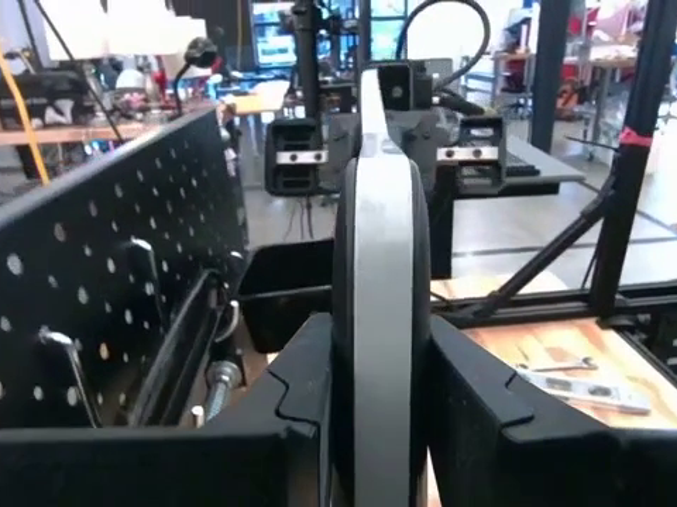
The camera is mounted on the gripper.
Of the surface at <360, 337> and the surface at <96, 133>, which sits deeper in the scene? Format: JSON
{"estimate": "surface at <96, 133>"}

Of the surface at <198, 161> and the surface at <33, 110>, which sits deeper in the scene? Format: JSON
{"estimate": "surface at <33, 110>"}

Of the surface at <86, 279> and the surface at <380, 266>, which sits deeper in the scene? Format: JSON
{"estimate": "surface at <86, 279>"}

